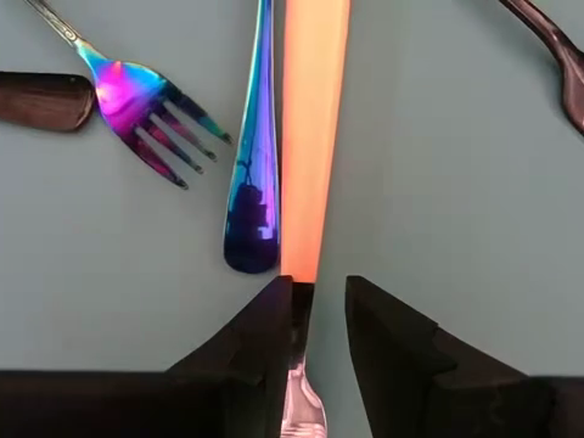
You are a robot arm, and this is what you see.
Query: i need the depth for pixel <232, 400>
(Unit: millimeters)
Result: 36mm
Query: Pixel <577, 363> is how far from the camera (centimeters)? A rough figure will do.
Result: 12cm
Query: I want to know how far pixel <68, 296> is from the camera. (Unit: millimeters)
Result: 111mm
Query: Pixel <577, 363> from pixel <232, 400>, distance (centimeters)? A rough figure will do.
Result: 12cm
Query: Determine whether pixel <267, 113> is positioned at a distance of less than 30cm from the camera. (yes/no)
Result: yes
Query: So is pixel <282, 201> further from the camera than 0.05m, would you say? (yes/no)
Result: yes
